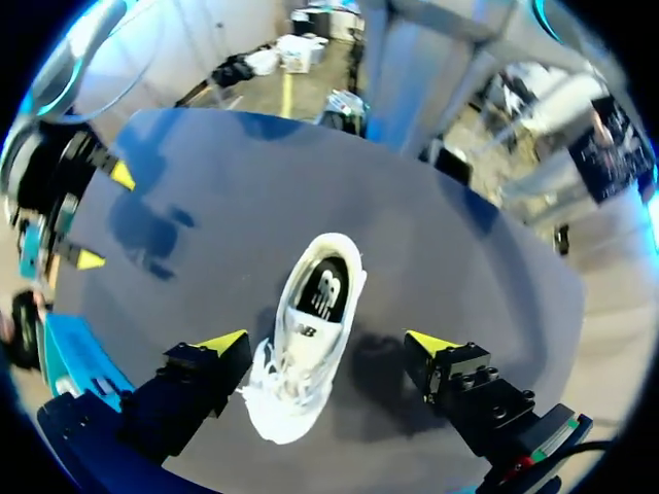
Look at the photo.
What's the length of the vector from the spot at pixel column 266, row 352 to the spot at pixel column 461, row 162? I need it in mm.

1106

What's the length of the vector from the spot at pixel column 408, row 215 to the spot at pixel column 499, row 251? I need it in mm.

208

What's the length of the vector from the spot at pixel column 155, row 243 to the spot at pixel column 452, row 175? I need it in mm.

1124

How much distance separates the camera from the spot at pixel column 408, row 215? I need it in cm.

33.3

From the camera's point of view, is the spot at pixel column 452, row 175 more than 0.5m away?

yes

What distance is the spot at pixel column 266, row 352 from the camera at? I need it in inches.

9.4

